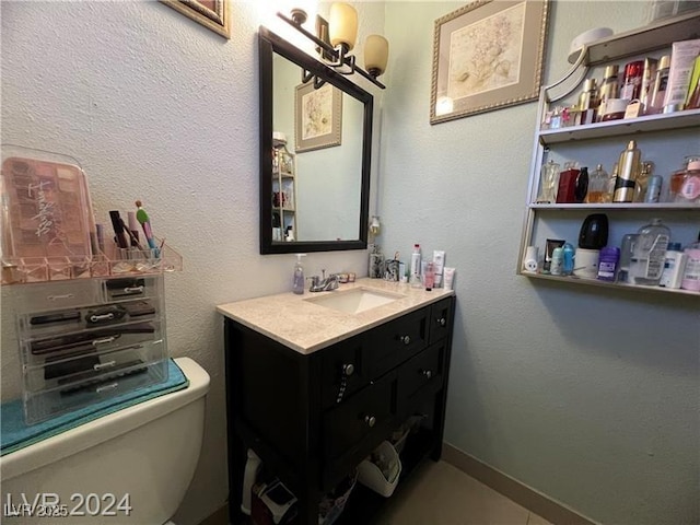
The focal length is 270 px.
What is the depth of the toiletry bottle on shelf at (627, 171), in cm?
84.5
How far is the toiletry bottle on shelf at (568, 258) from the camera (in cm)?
98.2
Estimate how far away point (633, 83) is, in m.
0.854
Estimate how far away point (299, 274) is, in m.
1.146
